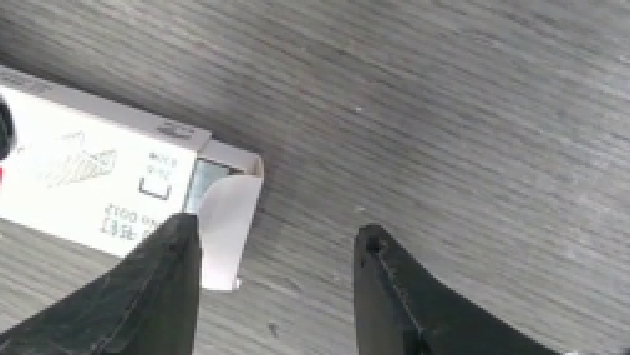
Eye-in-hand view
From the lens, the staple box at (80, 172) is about 0.156 m away.
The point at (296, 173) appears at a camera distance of 0.167 m.
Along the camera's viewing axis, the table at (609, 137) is 0.154 m out.
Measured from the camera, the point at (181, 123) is 0.163 m away.
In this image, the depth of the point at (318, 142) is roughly 0.164 m.
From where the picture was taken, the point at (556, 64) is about 0.151 m away.
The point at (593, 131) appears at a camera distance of 0.154 m.
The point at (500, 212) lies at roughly 0.163 m from the camera.
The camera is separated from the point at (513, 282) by 0.168 m.
